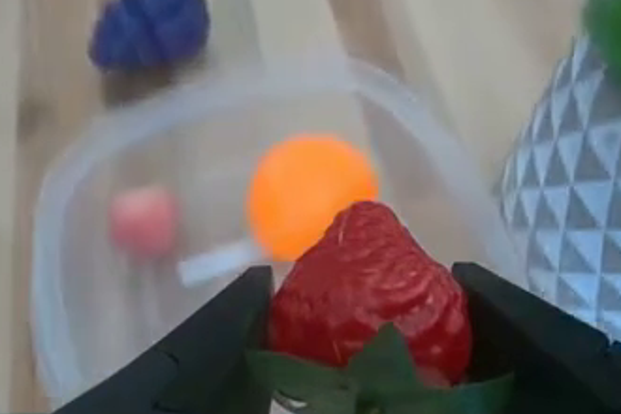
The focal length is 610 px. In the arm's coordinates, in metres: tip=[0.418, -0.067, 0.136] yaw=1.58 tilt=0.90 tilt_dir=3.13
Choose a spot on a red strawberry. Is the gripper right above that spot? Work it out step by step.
Red strawberry: pixel (369, 292)
Spot straight below the gripper: (363, 286)
Gap right in the image ≈ -0.002 m
Gap up in the image ≈ -0.010 m
Image right, in the arm's axes = (cos(yaw), sin(yaw)) = (cos(1.58), sin(1.58)) = (-0.009, 1.000)
Image up, in the arm's axes = (-sin(yaw), cos(yaw)) = (-1.000, -0.009)
Move = gap right * image right + gap up * image up = -0.002 * (-0.009, 1.000) + (-0.010) * (-1.000, -0.009) = (0.010, -0.002) m
New position = tip + move = (0.418, -0.067) + (0.010, -0.002) = (0.428, -0.069) m
Length of the move = sqrt(0.010^2 + (-0.002)^2) = 0.010 m
Lined up (within 0.02 m)? 0.010 < 0.02, so yes
